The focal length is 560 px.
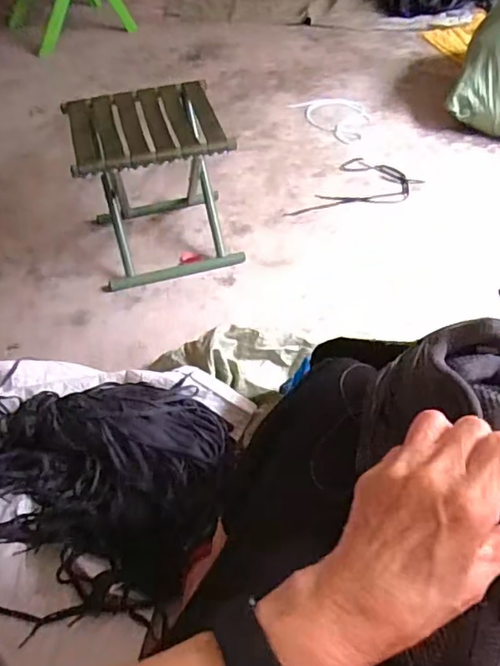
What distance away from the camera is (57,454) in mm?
880

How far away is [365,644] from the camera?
0.25 meters

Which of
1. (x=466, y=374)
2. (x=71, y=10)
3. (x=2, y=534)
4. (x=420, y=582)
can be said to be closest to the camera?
(x=420, y=582)

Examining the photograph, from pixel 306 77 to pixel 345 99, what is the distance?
181 millimetres

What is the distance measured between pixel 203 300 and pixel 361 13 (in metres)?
1.69

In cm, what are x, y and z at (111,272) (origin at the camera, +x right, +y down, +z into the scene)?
(-31.3, -13.6, 127.2)

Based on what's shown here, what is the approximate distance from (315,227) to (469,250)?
0.35 meters

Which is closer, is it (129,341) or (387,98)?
(129,341)

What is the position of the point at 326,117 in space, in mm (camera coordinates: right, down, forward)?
(232, -652, 1702)

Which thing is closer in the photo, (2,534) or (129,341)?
(2,534)

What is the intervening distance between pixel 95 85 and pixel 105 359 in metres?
1.23

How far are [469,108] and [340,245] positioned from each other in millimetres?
635

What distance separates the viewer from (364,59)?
2037 millimetres

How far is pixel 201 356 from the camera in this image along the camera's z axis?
97.8cm

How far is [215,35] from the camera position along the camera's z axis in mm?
2092

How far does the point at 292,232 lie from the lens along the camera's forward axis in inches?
52.37

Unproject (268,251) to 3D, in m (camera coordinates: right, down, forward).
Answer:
(0.043, -0.187, 1.286)

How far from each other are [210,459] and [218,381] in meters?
0.16

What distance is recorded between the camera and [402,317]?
1112 millimetres

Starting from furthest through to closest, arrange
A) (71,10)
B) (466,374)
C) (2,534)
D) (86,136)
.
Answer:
(71,10) > (86,136) > (2,534) > (466,374)

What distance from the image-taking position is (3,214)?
4.840ft

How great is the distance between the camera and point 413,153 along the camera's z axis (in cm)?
156.8
